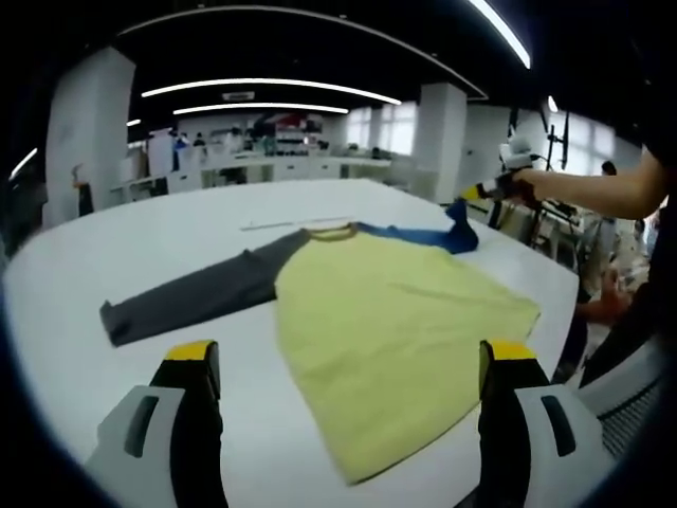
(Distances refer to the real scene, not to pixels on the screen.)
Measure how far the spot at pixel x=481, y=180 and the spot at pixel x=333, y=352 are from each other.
5.138 m.

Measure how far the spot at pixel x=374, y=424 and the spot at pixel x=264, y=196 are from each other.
0.776 m.

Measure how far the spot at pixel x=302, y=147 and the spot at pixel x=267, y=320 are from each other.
5.660 m.

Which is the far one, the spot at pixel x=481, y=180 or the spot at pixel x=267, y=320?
The spot at pixel x=481, y=180.

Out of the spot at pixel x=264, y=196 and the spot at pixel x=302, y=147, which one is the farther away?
The spot at pixel x=302, y=147.

